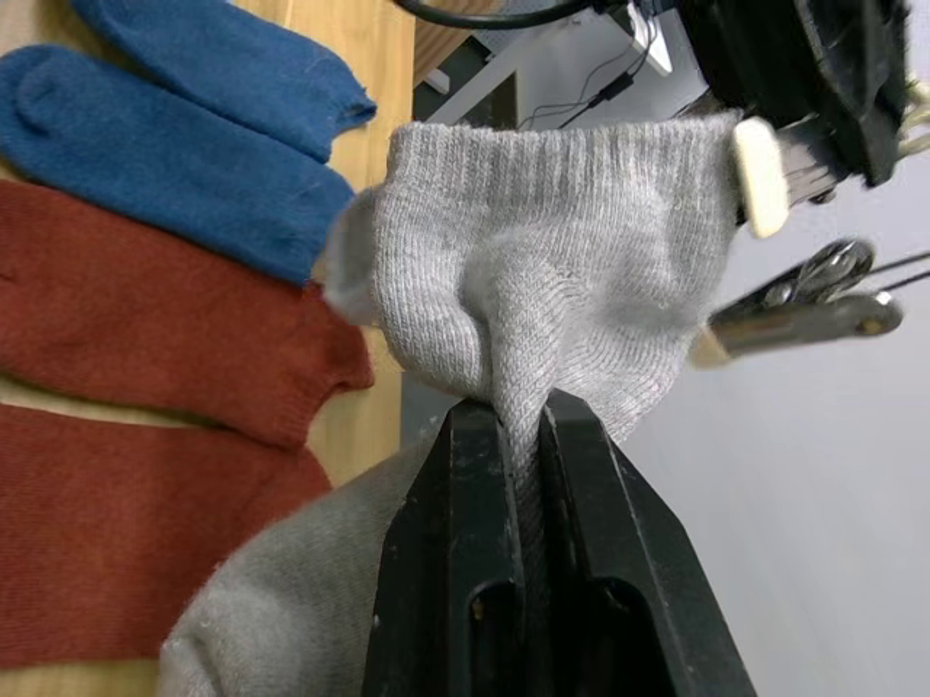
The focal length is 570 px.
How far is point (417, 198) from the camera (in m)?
0.112
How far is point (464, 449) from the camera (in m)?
0.076
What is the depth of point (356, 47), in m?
0.393
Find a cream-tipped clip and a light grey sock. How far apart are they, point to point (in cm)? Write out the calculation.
Cream-tipped clip: at (756, 157), depth ≈ 10.9 cm
Light grey sock: at (552, 289), depth ≈ 10.1 cm
Offset in the image plane ≈ 4.9 cm
Depth offset = 10.9 - 10.1 = 0.8 cm
Straight-line distance = √(offset in the image plane² + depth offset²) = √(4.9² + 0.8²) = 5.0 cm
